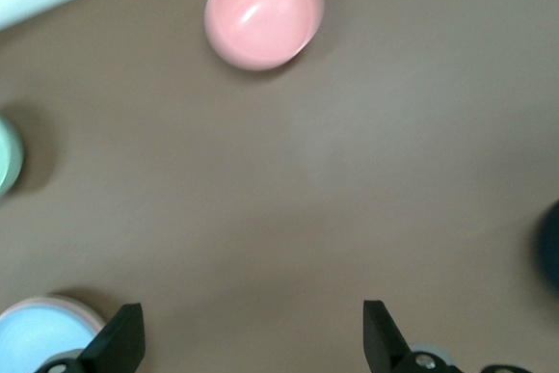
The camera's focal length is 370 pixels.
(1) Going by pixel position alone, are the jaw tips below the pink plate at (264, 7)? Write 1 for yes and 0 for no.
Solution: 1
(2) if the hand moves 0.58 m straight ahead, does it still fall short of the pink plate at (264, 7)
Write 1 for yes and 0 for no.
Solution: 0
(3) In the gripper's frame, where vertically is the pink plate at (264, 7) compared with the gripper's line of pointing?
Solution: Up 0.240 m
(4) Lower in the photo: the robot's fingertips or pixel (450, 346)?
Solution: Pixel (450, 346)
